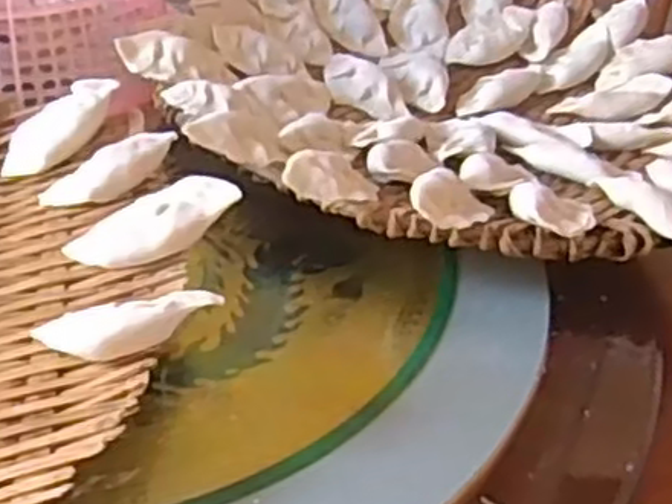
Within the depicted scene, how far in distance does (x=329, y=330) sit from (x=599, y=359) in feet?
0.432

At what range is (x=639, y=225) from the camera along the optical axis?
20.39 inches

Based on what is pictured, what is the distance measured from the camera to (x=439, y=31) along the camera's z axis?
0.745m

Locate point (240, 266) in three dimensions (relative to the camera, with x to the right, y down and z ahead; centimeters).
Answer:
(-5.0, 0.8, 51.1)

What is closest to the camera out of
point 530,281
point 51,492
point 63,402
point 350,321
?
point 51,492

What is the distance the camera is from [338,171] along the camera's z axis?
502mm

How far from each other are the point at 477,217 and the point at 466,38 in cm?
27.6

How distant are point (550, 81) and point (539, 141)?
0.361 feet

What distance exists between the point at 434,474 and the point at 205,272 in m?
0.169

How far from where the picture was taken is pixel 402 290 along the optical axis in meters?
0.508

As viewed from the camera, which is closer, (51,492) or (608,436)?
(51,492)

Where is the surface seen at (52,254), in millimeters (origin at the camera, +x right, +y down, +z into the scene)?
(-136, 1, 465)

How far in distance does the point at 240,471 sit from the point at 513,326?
0.170 m

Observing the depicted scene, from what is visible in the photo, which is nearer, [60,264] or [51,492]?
[51,492]

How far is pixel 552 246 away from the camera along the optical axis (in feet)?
1.628

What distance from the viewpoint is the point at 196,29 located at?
653mm

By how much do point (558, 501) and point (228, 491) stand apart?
0.431 feet

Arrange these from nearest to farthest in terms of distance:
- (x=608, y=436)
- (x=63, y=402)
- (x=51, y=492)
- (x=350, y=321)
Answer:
(x=51, y=492)
(x=63, y=402)
(x=608, y=436)
(x=350, y=321)

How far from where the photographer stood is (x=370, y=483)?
0.392 metres

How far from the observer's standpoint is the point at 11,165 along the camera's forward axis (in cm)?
52.5

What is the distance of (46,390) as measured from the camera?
1.263 ft

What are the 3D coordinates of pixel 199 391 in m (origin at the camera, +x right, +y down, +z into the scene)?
(-0.060, 0.061, 0.429)

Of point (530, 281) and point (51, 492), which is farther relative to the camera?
point (530, 281)
